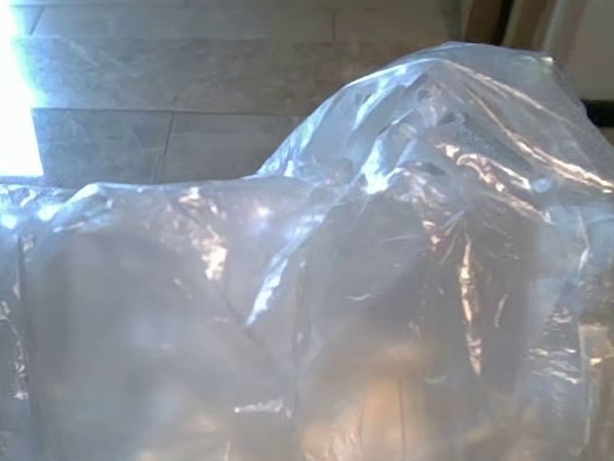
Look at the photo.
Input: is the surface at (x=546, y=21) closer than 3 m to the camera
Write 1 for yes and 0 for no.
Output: 1
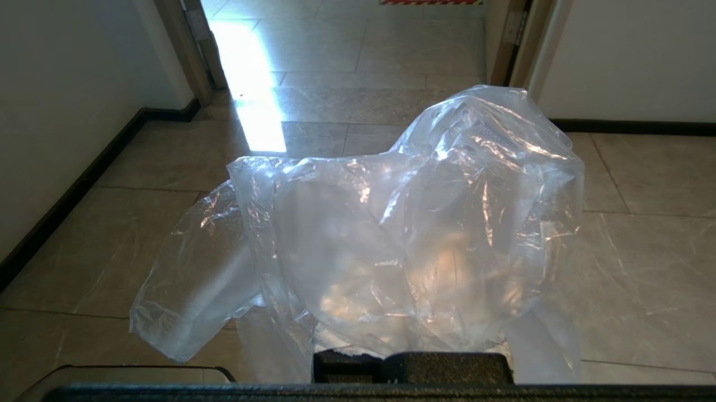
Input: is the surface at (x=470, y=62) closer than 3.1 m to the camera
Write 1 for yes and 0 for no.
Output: 1
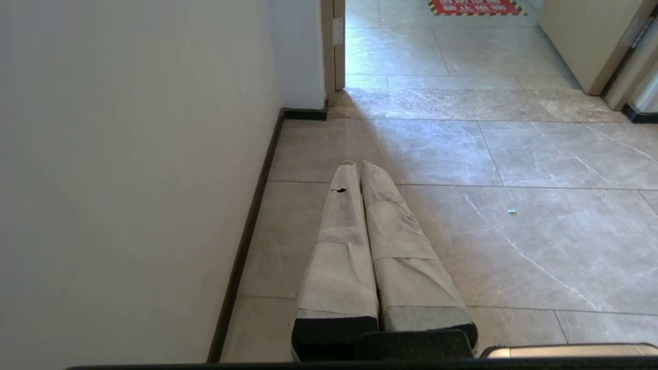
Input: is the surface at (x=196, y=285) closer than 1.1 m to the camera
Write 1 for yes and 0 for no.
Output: 1
